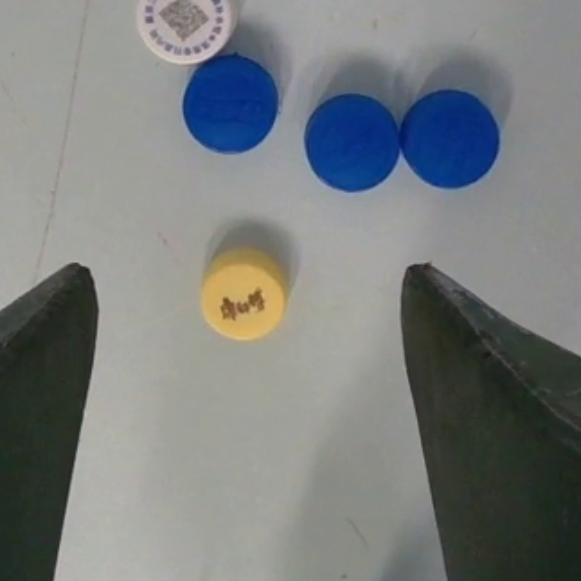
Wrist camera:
Question: From the white cap at <187, 4>, in which camera directions and by how much does the blue cap at <351, 128> lie? Left/right, up/down, forward/back please. (Unit: cm) Use signs: + is right and up and forward.
Answer: +5.0, -3.6, +1.0

Question: Assuming the yellow cap at <245, 292> stays put, should the white cap at <187, 4> be carried down or up in the picture to reach it?
Answer: down

Question: Is the width of the blue cap at <351, 128> shorter than 5.1 cm? (Y/N)
Answer: Y

Question: If you use the blue cap at <351, 128> as a reference, is the yellow cap at <245, 292> on the left or the right in the photo?
Answer: left

Question: In the robot's view, is the yellow cap at <245, 292> narrower than 1 cm? (Y/N)
Answer: N

